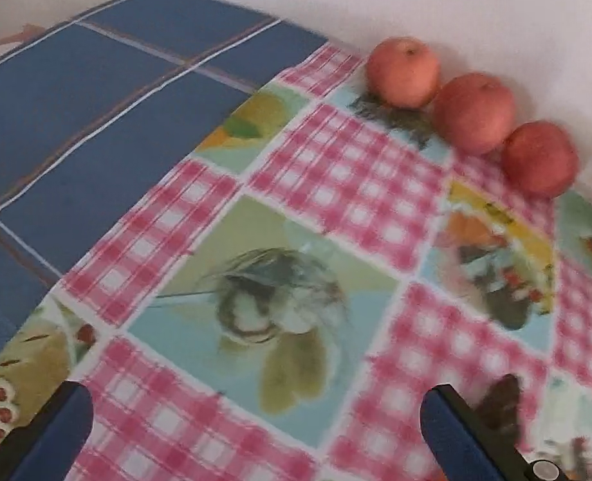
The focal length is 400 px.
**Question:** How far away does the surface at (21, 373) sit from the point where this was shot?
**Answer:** ~15.8 centimeters

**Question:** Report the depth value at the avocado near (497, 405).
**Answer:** ~17.5 centimeters

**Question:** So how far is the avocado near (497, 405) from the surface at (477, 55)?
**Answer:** ~34.7 centimeters

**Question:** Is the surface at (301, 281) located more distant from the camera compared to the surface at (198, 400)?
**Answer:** yes

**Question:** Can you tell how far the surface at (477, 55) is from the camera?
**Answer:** ~35.8 centimeters

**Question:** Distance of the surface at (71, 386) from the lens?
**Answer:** ~8.7 centimeters

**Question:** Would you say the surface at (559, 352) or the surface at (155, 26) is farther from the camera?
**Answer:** the surface at (155, 26)

